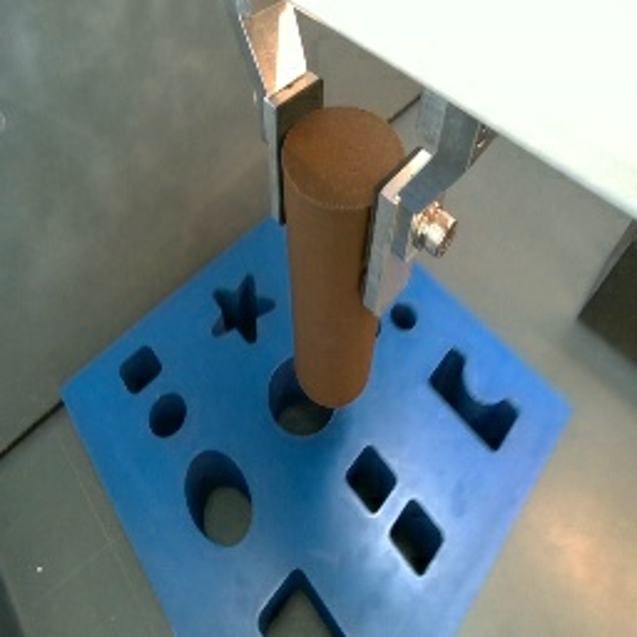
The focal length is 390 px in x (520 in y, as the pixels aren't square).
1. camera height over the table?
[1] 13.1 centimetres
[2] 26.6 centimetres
2
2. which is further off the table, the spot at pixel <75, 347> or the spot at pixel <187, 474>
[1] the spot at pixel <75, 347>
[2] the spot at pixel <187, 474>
2
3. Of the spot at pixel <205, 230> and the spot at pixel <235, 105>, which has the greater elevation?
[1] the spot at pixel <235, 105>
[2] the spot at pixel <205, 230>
1
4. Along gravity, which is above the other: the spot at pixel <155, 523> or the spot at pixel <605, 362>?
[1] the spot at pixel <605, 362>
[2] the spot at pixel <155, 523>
2
